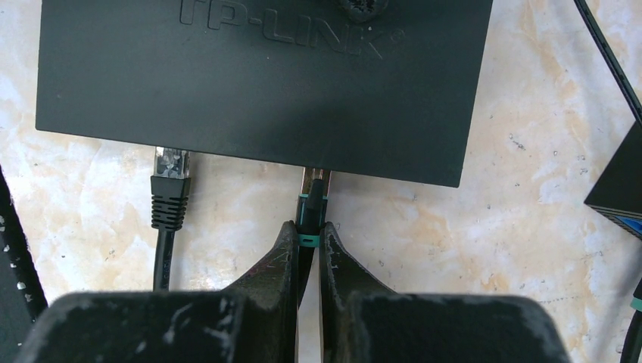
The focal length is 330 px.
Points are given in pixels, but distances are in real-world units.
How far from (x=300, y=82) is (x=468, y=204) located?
102 millimetres

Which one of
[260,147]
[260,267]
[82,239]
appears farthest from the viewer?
[82,239]

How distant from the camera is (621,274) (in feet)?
0.576

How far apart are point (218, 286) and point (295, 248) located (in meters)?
0.059

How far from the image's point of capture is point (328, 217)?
154 mm

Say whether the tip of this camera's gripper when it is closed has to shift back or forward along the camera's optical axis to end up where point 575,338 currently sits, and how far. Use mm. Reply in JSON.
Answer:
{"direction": "forward", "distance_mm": 28}

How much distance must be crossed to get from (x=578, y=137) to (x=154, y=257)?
214 mm

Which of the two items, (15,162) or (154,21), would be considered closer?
(154,21)

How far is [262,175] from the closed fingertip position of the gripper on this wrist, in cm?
3.3

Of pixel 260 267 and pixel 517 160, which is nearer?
pixel 260 267

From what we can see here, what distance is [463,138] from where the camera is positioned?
5.12 inches

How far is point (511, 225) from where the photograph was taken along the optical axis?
0.541 feet

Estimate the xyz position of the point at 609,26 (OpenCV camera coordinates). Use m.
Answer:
(0.141, -0.077, 0.159)

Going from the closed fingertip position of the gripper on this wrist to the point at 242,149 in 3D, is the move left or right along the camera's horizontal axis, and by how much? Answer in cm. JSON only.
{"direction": "left", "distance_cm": 2.5}

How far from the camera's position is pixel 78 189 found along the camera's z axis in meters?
0.140

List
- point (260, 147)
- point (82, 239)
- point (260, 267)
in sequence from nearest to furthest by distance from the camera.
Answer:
point (260, 267) < point (260, 147) < point (82, 239)

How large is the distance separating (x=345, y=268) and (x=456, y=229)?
0.091 metres

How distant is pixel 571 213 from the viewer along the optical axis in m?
0.168

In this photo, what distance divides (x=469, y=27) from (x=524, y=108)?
0.060m

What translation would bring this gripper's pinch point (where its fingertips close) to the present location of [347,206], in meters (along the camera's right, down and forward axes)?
(0.016, -0.010, 0.005)

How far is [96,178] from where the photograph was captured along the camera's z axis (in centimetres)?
14.0

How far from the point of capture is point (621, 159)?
6.38 inches

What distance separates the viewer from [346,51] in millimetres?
120

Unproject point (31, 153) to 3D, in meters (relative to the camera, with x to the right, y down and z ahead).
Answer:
(-0.122, -0.013, 0.136)

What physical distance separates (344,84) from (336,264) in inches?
2.61

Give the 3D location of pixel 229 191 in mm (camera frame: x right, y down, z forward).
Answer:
(-41, 4, 147)

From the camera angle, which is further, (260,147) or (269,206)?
(269,206)
